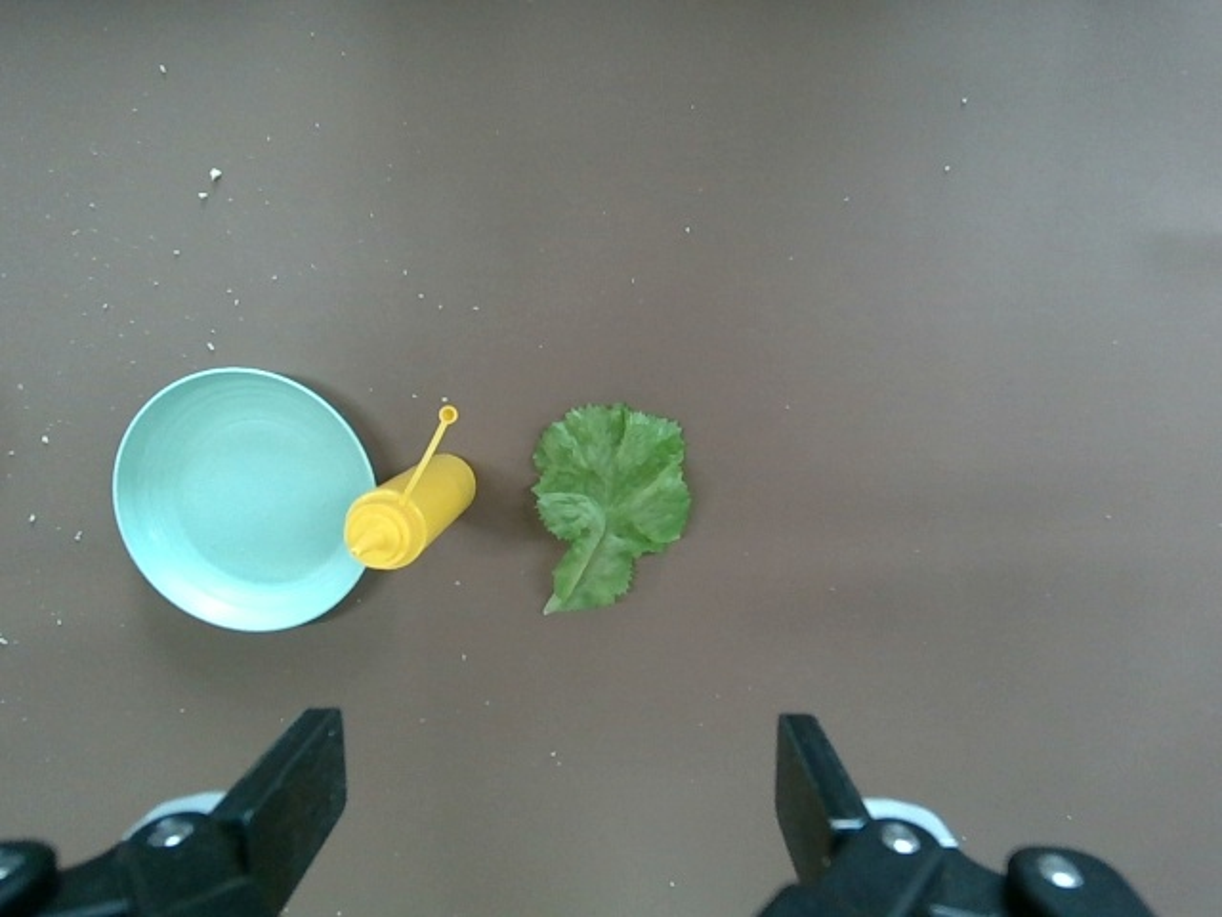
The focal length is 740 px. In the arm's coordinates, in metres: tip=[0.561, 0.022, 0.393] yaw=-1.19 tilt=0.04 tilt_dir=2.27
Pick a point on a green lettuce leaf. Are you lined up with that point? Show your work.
Green lettuce leaf: pixel (611, 497)
Spot straight below the gripper: (615, 476)
Gap right in the image ≈ -0.003 m
Gap up in the image ≈ -0.016 m
Image right, in the arm's axes = (cos(yaw), sin(yaw)) = (cos(-1.19), sin(-1.19)) = (0.372, -0.928)
Image up, in the arm's axes = (-sin(yaw), cos(yaw)) = (0.928, 0.372)
Move = gap right × image right + gap up × image up = -0.003 × (0.372, -0.928) + (-0.016) × (0.928, 0.372) = (-0.016, -0.003) m
Goal = tip + move = (0.561, 0.022) + (-0.016, -0.003) = (0.545, 0.019) m
Length of the move = √((-0.016)² + (-0.003)²) = 0.016 m
Lined up (within 0.02 m)? 0.016 < 0.02, so yes
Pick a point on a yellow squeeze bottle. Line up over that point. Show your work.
Yellow squeeze bottle: pixel (411, 512)
Spot straight below the gripper: (615, 476)
Gap right in the image ≈ -0.112 m
Gap up in the image ≈ 0.000 m
Image right, in the arm's axes = (cos(yaw), sin(yaw)) = (cos(-1.19), sin(-1.19)) = (0.372, -0.928)
Image up, in the arm's axes = (-sin(yaw), cos(yaw)) = (0.928, 0.372)
Move = gap right × image right + gap up × image up = -0.112 × (0.372, -0.928) + 0.000 × (0.928, 0.372) = (-0.042, 0.104) m
Goal = tip + move = (0.561, 0.022) + (-0.042, 0.104) = (0.519, 0.126) m
Length of the move = √((-0.042)² + 0.104²) = 0.112 m
Lined up before moving (within 0.02 m)? 0.112 ≥ 0.02, so no
